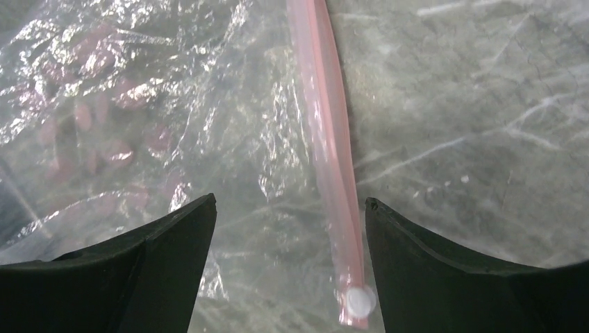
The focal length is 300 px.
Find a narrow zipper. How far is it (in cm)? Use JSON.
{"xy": [326, 139], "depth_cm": 20.2}
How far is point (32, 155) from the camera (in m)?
0.299
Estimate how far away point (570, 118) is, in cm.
16.0
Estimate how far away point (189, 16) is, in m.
0.222
